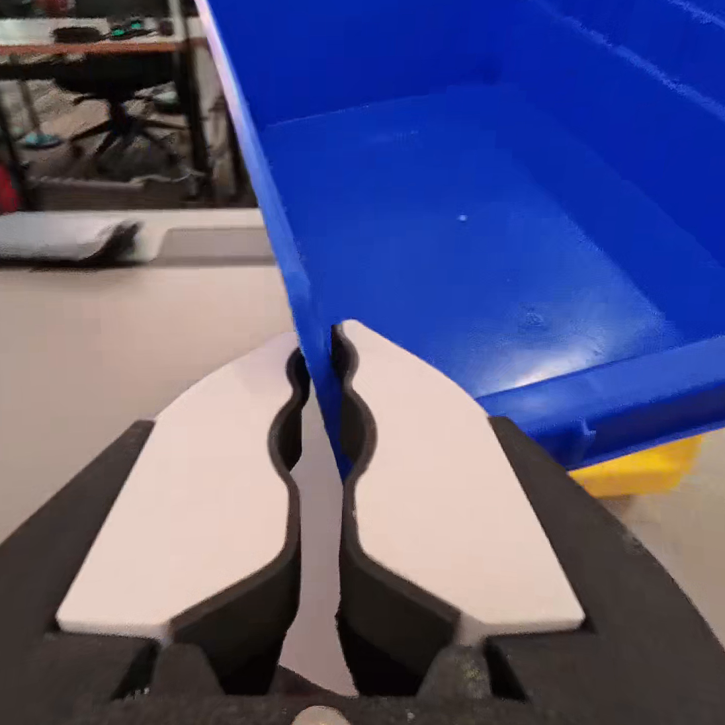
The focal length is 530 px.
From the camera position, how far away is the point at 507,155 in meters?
0.316

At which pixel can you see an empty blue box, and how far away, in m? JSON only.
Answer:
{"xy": [518, 204], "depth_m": 0.288}

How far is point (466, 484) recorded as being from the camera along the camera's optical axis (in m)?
0.083

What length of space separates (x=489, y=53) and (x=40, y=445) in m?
0.447

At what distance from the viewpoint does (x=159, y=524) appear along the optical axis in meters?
0.073

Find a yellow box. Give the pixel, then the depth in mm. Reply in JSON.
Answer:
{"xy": [638, 469], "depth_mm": 371}

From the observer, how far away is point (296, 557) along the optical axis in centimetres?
7.3

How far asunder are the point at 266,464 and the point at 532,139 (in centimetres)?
30.3

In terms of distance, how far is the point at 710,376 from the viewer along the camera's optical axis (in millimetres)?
143

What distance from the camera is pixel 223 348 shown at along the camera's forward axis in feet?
1.766

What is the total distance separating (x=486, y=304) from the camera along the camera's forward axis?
244 mm

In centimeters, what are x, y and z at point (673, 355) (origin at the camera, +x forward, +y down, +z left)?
(14.7, -0.2, -8.1)

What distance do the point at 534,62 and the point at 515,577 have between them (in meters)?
0.349

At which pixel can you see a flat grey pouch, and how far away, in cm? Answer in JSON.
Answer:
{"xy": [50, 242], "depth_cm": 64.6}

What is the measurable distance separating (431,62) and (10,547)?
1.197 ft

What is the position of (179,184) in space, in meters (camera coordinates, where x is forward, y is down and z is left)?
(2.692, -0.913, 0.951)

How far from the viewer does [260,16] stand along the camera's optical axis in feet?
0.967
